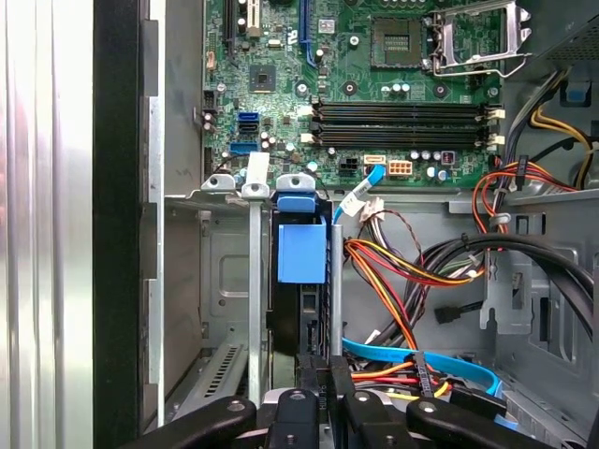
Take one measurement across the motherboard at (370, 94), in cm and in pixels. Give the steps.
Physical span: about 24.2 cm
Edges: (203, 94), (500, 94)
Span in the image = 500 - 203 = 297 px
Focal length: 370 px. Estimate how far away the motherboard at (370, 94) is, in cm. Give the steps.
Depth = focal length * physical span / span in the image = 370 * 24.2 / 297 = 30.1 cm
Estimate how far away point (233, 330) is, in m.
0.32
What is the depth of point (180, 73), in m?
0.25
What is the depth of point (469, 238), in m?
0.27
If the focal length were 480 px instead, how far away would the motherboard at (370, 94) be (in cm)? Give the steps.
Depth = focal length * physical span / span in the image = 480 * 24.2 / 297 = 39.1 cm
